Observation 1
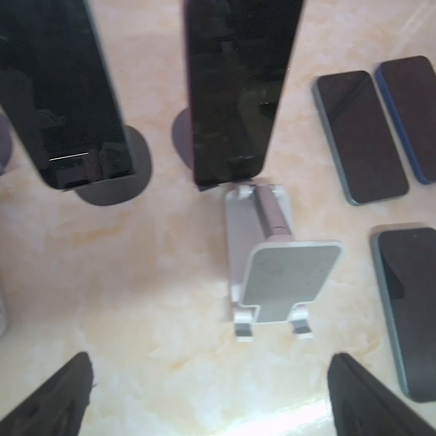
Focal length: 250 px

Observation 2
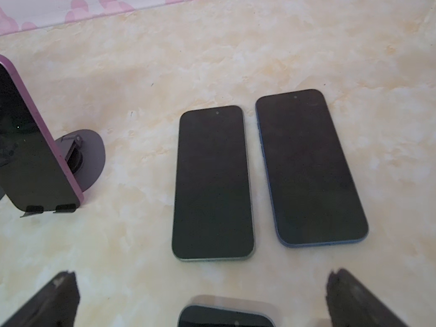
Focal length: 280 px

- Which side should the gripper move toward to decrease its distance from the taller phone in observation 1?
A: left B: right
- B
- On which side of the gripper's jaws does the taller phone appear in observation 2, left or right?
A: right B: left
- A
